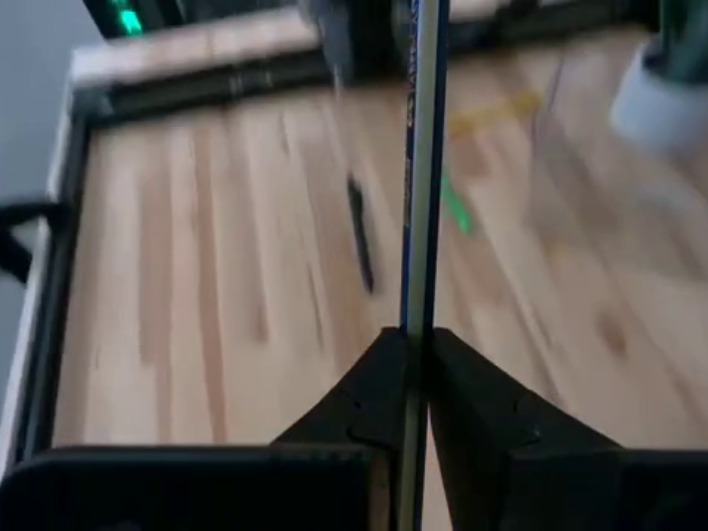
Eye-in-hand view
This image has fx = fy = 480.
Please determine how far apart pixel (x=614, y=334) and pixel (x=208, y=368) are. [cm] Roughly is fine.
I get 35 centimeters.

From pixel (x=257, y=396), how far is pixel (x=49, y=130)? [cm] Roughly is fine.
Roughly 215 centimeters in a straight line.

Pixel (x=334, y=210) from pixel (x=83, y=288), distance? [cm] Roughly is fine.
Around 26 centimeters, point to point.

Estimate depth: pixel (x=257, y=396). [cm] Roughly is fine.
I'd say 40 centimeters.

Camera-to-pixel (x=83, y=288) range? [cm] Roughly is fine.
I'd estimate 48 centimeters.

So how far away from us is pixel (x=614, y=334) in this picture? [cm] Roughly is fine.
That's 40 centimeters.

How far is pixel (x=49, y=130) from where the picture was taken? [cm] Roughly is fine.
About 206 centimeters.

